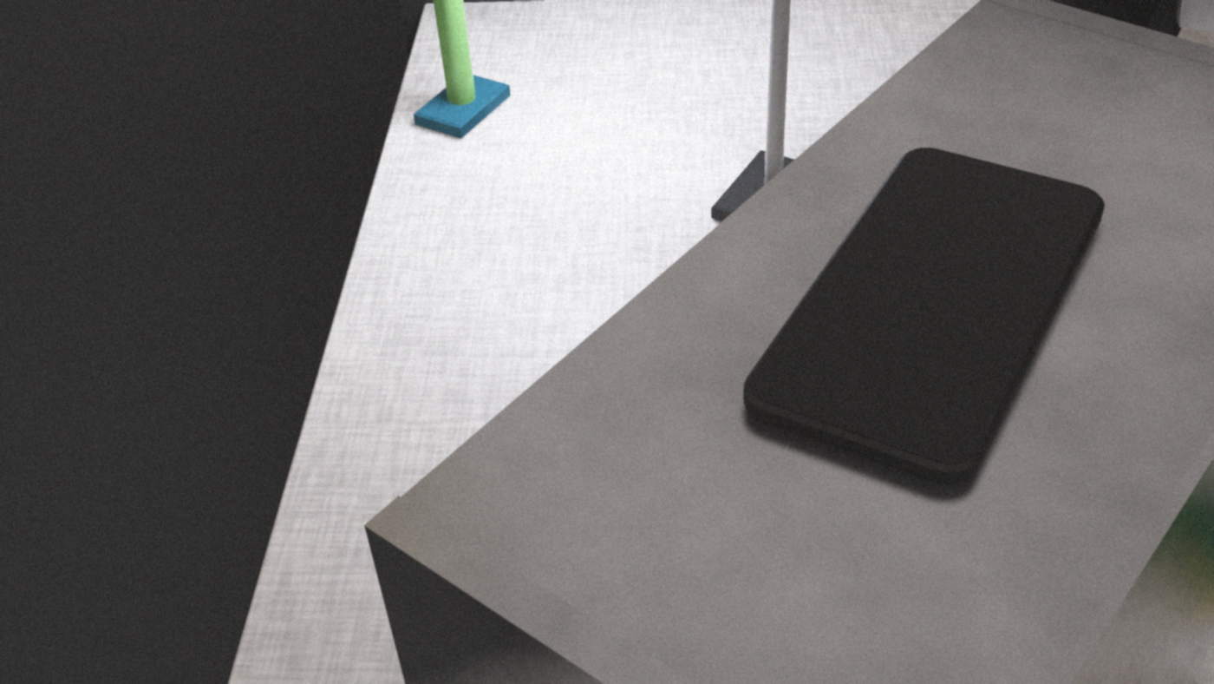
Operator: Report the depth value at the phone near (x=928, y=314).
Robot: The camera is 440 millimetres from the phone near (x=928, y=314).
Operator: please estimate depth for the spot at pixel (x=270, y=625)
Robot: Estimated at 842 millimetres.
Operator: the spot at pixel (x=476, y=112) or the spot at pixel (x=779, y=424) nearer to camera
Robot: Closer: the spot at pixel (x=779, y=424)
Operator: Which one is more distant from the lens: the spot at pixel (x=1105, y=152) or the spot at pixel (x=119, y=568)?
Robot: It's the spot at pixel (x=119, y=568).
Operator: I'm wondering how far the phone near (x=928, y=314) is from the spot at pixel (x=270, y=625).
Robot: Roughly 541 millimetres in a straight line.
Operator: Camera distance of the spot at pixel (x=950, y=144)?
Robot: Maybe 526 millimetres.
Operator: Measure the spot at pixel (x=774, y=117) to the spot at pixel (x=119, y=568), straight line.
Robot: Best guess: 1091 millimetres.
